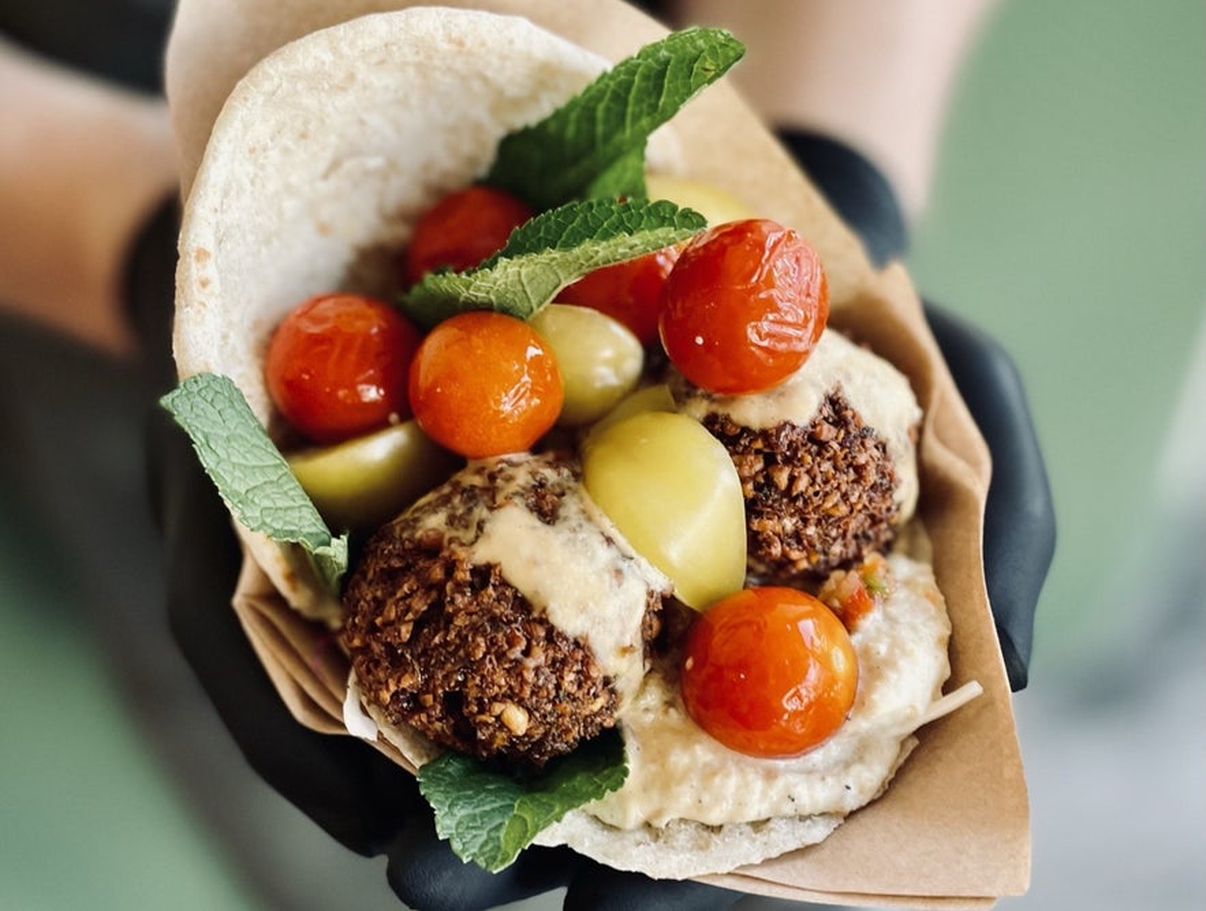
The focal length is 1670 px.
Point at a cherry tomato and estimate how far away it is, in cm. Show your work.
Pixel: (769, 672)
Endpoints: (684, 656), (857, 689)
Size in pixels = √((857 − 684)² + (689 − 656)²) = 176 px
Real size ≈ 2.5 cm
Distance = focal length × real size ÷ size in pixels = 1670 × 2.5 ÷ 176 = 23.7 cm
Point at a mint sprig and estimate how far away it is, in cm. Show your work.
Pixel: (552, 257)
Endpoints: (407, 312), (691, 211)
Size in pixels = √((691 − 407)² + (312 − 211)²) = 301 px
Real size ≈ 4.4 cm
Distance = focal length × real size ÷ size in pixels = 1670 × 4.4 ÷ 301 = 24.4 cm
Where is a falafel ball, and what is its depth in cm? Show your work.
Pixel: (503, 615)
Endpoints: (353, 659), (653, 568)
Size in pixels = √((653 − 353)² + (659 − 568)²) = 313 px
Real size ≈ 4.4 cm
Distance = focal length × real size ÷ size in pixels = 1670 × 4.4 ÷ 313 = 23.5 cm
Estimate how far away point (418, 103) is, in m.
0.270
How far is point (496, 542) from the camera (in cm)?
23.6
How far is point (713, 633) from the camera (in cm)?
24.2
